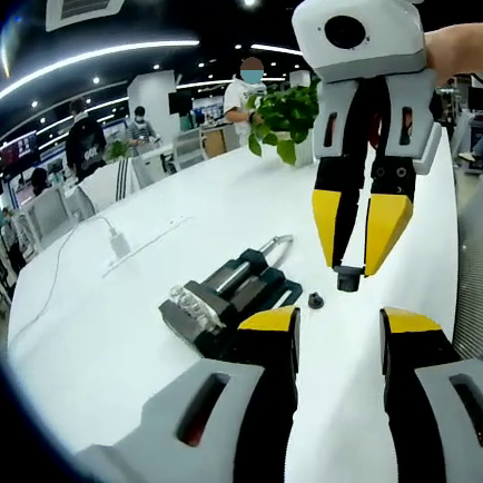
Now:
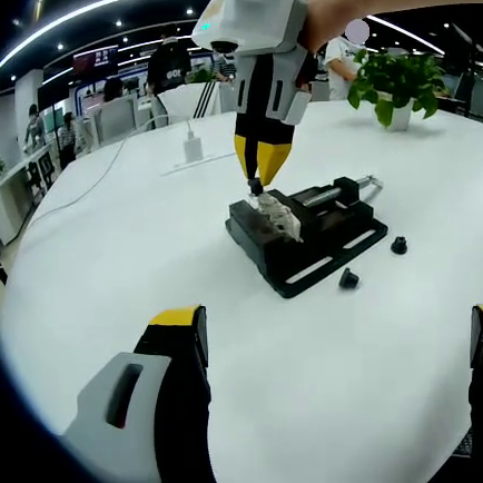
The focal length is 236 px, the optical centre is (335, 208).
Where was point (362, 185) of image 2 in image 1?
[268, 250]
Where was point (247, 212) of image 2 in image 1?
[173, 311]
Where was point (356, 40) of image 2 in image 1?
[252, 80]
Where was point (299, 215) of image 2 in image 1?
[214, 304]
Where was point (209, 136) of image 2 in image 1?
[132, 221]
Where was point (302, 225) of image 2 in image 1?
[218, 314]
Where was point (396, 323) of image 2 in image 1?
[327, 375]
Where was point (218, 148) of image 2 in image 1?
[142, 235]
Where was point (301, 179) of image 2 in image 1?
[217, 254]
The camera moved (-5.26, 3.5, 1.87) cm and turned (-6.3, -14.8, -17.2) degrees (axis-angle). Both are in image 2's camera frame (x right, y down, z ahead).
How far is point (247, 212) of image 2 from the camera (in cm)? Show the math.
Match in image 1: (173, 311)
Lens distortion: too large to triangulate
Depth by eye ~ 21.9 cm
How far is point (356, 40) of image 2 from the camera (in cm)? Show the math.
Match in image 1: (252, 80)
Lens distortion: too large to triangulate
Depth by eye ~ 143.0 cm
